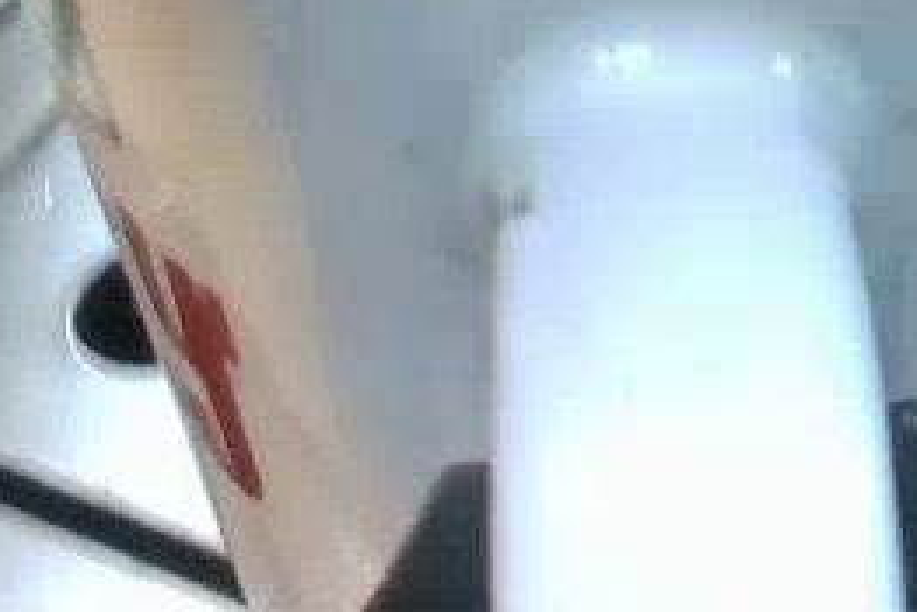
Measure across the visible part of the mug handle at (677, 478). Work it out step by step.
True size ≈ 1.6 cm
Edge pixels: (495, 487), (890, 468)
Apparent size = √((890 - 495)² + (487 - 468)²) = 395 px
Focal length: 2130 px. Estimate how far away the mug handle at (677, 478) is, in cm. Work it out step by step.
Depth = focal length · true size / apparent size = 2130 · 1.6 / 395 = 8.6 cm
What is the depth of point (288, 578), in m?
0.150
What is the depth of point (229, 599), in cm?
18.7
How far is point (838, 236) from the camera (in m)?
0.099
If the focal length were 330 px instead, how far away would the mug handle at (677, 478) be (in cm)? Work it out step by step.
Depth = focal length · true size / apparent size = 330 · 1.6 / 395 = 1.3 cm
